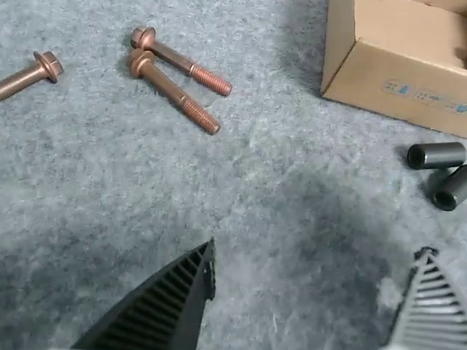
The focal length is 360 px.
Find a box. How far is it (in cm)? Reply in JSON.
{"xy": [397, 52], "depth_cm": 22.1}
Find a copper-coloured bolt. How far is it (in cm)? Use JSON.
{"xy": [143, 36], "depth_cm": 24.4}
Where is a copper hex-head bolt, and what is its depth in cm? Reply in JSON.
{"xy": [141, 60], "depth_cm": 23.6}
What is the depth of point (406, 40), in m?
0.310
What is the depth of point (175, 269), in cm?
11.1
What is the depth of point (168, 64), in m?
0.255
